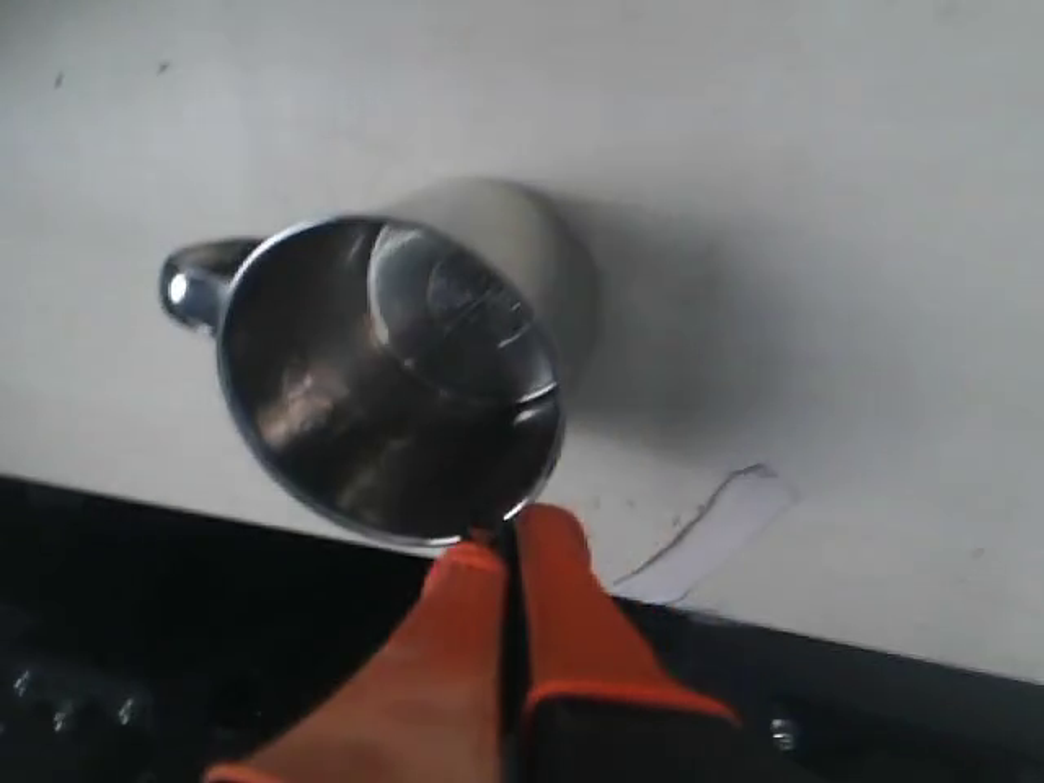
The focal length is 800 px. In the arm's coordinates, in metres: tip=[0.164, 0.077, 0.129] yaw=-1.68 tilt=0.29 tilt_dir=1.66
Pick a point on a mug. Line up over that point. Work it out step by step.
Mug: at (393, 384)
Where the gripper would land: (638, 296)
Offset right in the image: about -0.071 m
Offset up in the image: about -0.032 m
Image right, in the arm's axes = (cos(yaw), sin(yaw)) = (cos(-1.68), sin(-1.68)) = (-0.109, -0.994)
Image up, in the arm's axes = (-sin(yaw), cos(yaw)) = (0.994, -0.109)
Move = offset right * image right + offset up * image up = -0.071 * (-0.109, -0.994) + (-0.032) * (0.994, -0.109) = (-0.024, 0.074) m
New position = tip + move = (0.164, 0.077) + (-0.024, 0.074) = (0.140, 0.151) m
Length of the move = sqrt((-0.024)^2 + 0.074^2) = 0.078 m
Already lined up (within 0.02 m)? 0.078 >= 0.02, so no
